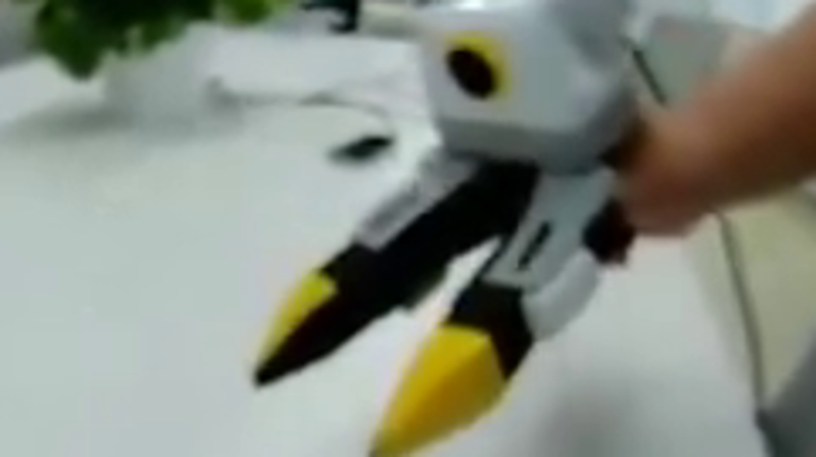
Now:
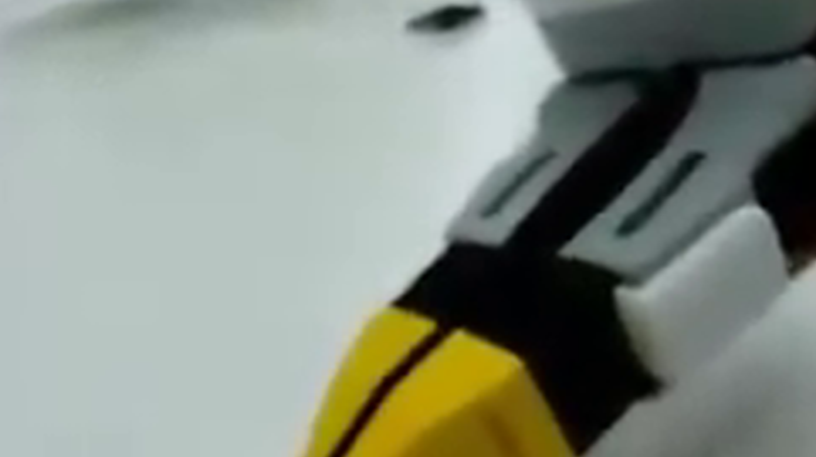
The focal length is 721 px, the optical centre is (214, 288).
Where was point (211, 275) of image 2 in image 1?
[173, 354]
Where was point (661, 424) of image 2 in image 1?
[468, 452]
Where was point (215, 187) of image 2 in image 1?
[173, 291]
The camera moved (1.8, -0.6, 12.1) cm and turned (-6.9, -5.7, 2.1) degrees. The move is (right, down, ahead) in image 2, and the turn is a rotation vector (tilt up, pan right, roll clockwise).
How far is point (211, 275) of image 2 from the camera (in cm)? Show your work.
In image 1: (173, 354)
Lens distortion: small
Corrected for the turn = (173, 354) rotated by (6.9, 5.7, -2.1) degrees = (246, 267)
Disparity in x = 246 - 211 = 35 px
Pixels from centre = 246 - 214 = 32 px
Depth = (focal length * move right - pixels from centre * move ahead) / disparity = (721 * 1.8 - 32 * 12.1) / 35 = (1297.8 - 387.2) / 35 = 910.6 / 35 = 26.0 cm
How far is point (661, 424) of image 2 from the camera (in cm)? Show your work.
In image 1: (468, 452)
Lens distortion: too large to triangulate
Estimated depth ~ 17.4 cm
